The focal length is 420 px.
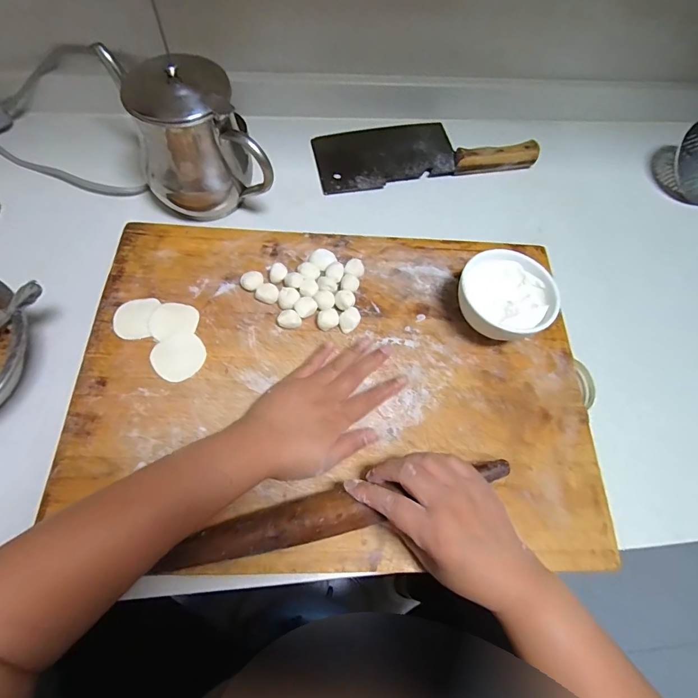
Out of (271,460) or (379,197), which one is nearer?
(271,460)

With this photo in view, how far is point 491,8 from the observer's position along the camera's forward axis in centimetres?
58.2

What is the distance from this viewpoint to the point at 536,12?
56.4 cm

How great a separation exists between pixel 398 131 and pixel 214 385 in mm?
457

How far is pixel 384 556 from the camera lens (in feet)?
1.162

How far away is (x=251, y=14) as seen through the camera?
1.842 ft

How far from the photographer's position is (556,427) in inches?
16.34

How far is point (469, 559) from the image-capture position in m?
0.301

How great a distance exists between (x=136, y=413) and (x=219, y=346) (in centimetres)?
9.8

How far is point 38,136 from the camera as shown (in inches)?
22.14

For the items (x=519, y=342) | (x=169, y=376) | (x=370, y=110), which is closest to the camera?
(x=169, y=376)

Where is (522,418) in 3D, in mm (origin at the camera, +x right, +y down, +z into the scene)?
(174, 69, 416)

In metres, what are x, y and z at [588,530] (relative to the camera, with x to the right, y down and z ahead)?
(0.217, 0.164, 0.376)

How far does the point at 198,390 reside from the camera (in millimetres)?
401

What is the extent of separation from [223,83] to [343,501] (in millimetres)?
418

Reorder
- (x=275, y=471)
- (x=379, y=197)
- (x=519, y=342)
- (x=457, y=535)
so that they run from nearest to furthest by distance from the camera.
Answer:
(x=457, y=535) < (x=275, y=471) < (x=519, y=342) < (x=379, y=197)

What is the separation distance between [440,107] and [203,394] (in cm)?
53.7

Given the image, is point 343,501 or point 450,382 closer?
point 343,501

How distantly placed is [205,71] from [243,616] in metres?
0.729

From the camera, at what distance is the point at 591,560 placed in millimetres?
366

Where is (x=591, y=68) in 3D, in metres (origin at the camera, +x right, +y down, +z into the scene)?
(0.349, -0.405, 0.599)

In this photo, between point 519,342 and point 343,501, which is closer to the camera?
point 343,501

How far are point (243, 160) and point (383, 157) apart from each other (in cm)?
20.5
